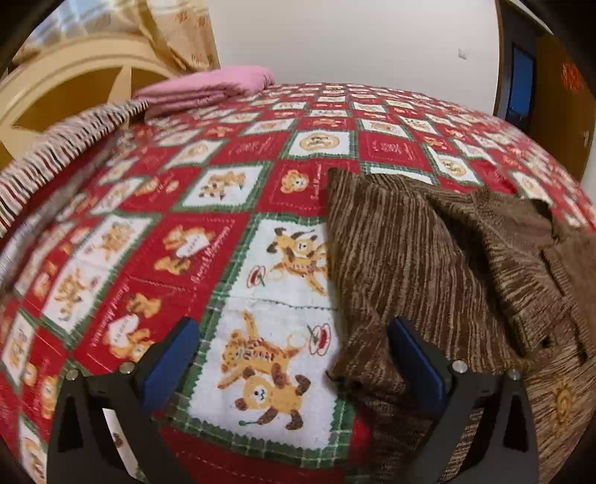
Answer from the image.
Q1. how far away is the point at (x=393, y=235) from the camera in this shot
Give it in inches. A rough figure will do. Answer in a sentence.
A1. It's roughly 6 in from the lens.

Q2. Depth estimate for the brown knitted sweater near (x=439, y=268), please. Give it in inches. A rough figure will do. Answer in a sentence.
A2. It's roughly 5 in from the lens.

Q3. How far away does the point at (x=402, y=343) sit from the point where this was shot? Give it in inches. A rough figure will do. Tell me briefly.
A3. 3 in from the camera.

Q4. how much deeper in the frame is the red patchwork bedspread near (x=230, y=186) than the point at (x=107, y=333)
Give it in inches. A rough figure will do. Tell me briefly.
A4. by 4 in

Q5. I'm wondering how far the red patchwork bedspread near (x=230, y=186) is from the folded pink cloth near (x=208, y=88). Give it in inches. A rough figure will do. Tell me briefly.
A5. Straight line: 26 in.

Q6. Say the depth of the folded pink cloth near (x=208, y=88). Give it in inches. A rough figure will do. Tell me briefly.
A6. 23 in, roughly.

